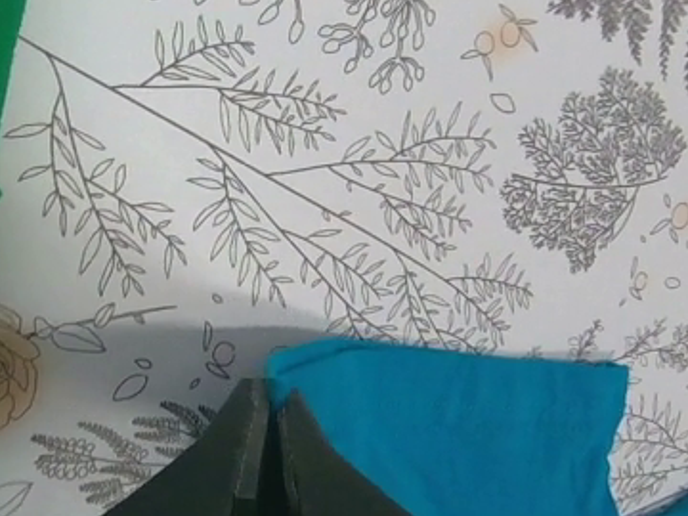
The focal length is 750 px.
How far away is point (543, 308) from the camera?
231 millimetres

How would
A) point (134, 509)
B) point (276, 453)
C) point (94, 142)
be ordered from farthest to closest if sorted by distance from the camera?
point (94, 142) → point (276, 453) → point (134, 509)

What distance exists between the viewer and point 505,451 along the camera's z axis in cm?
22.9

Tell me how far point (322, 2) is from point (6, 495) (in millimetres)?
131

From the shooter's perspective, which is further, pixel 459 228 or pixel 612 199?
pixel 612 199

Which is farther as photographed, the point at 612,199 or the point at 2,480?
the point at 612,199

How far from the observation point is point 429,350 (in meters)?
0.208

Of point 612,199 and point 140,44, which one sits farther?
point 612,199

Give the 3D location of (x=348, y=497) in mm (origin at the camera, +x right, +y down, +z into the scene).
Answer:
(1, 28, 86)

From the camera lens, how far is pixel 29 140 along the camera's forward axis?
14.6 centimetres

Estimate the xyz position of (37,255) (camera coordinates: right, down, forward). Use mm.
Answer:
(-63, -1, 150)

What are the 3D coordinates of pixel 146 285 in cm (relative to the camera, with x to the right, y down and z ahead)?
(-4.4, 0.6, 16.4)

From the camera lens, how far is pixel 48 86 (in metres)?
0.146

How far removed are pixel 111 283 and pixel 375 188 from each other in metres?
0.070

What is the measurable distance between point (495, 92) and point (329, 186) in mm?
56

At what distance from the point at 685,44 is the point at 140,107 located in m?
0.172

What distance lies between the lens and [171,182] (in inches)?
6.41

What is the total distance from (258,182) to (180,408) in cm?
5.6

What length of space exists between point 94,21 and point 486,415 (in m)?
0.151

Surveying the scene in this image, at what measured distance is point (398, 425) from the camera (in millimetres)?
206

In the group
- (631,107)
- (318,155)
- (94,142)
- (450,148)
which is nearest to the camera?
(94,142)

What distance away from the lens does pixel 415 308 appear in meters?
0.205

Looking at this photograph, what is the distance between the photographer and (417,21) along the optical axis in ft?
0.622
